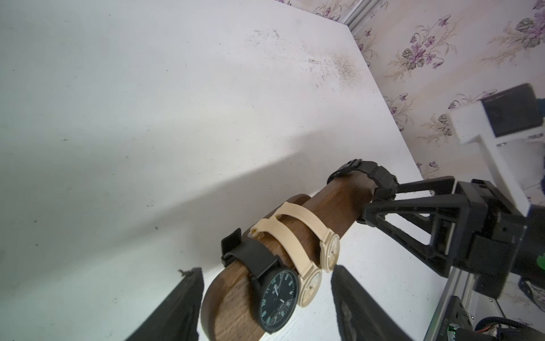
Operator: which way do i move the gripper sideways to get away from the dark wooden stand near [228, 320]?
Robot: Right
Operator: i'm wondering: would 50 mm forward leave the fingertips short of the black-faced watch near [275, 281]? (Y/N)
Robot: N
